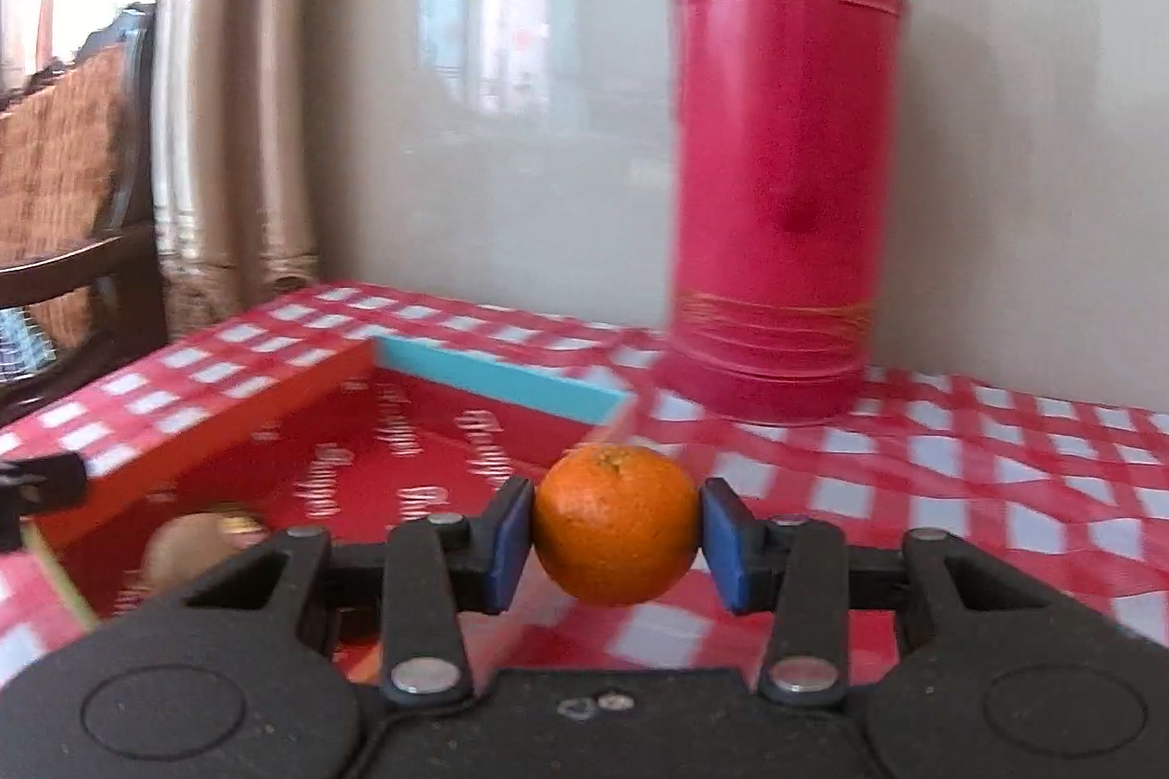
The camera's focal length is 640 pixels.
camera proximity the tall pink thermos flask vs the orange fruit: The orange fruit
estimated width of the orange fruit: 31 mm
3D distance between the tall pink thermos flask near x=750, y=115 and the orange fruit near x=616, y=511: 286 mm
